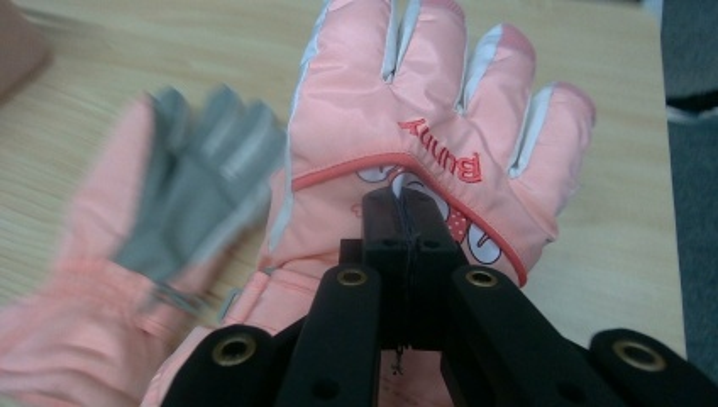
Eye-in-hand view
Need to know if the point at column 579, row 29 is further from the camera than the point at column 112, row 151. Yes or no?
Yes

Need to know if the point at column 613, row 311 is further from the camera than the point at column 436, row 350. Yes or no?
Yes

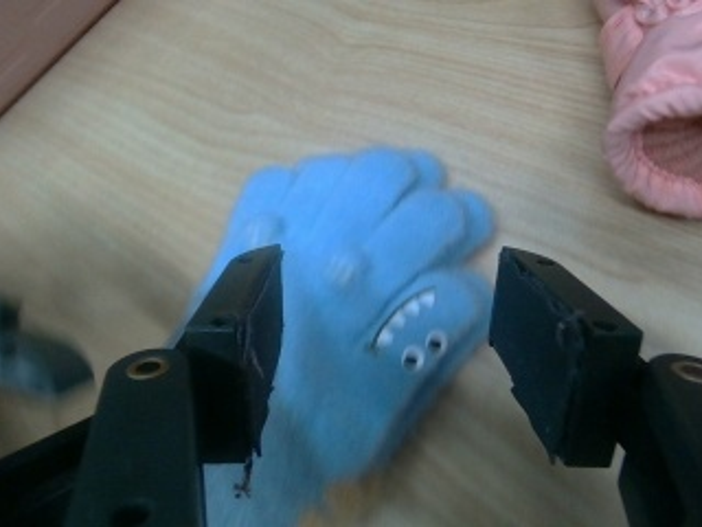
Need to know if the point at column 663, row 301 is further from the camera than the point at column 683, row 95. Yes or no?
Yes

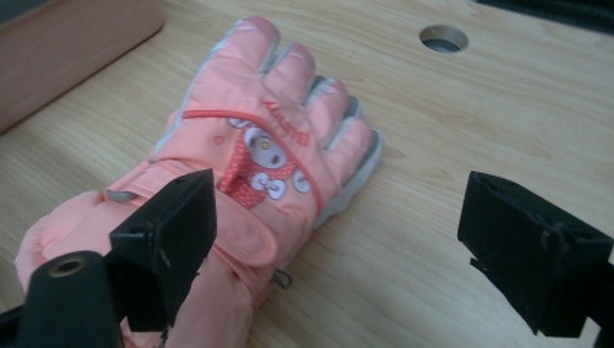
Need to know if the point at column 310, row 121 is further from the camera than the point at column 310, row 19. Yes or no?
No

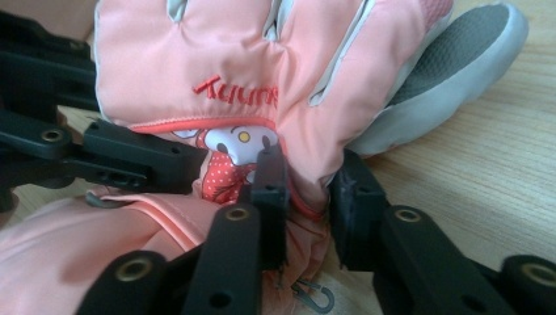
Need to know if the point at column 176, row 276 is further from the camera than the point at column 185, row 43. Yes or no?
No

